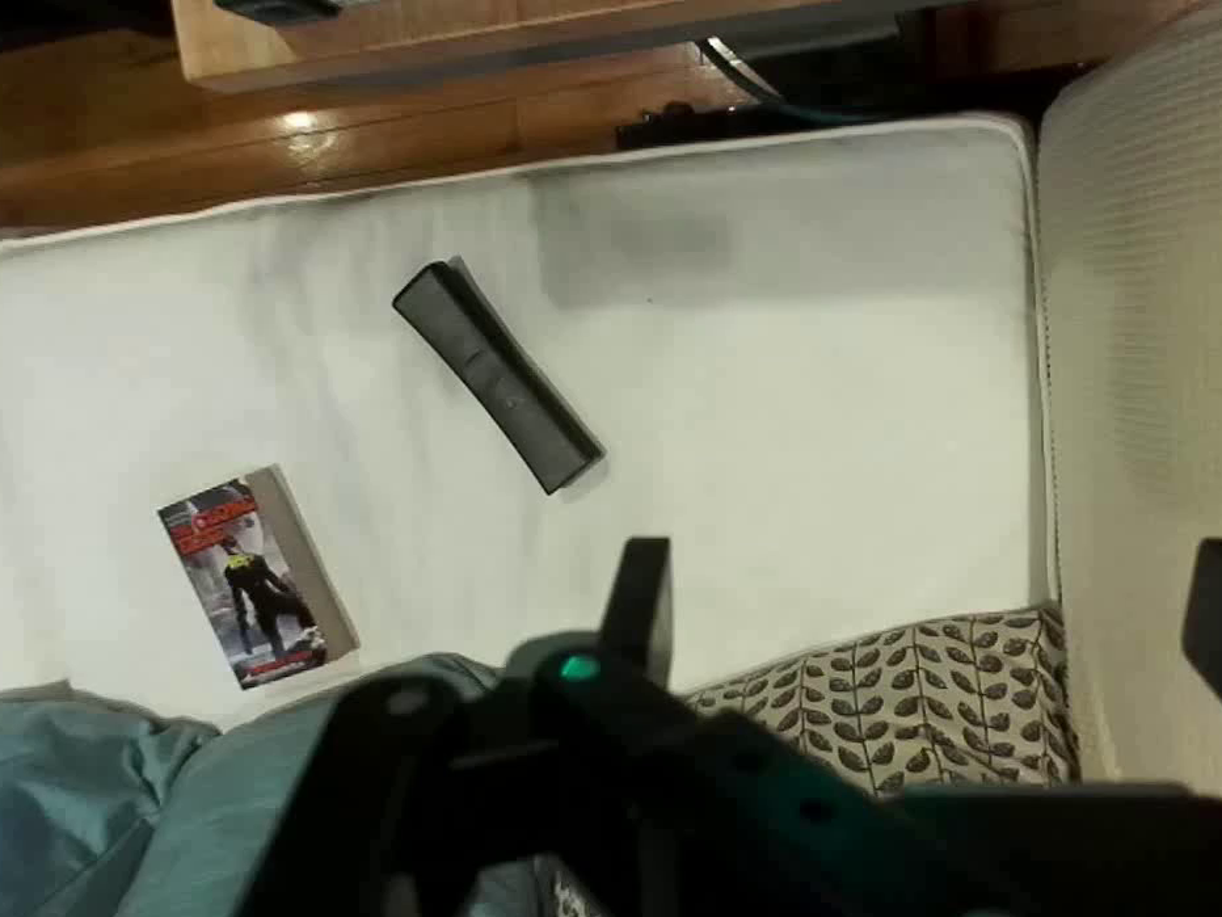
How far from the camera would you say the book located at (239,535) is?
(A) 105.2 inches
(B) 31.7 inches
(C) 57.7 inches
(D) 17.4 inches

(B) 31.7 inches

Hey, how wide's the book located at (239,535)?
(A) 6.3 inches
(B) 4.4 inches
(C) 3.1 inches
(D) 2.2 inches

(B) 4.4 inches

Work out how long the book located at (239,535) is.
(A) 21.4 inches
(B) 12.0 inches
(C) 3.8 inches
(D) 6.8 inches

(D) 6.8 inches

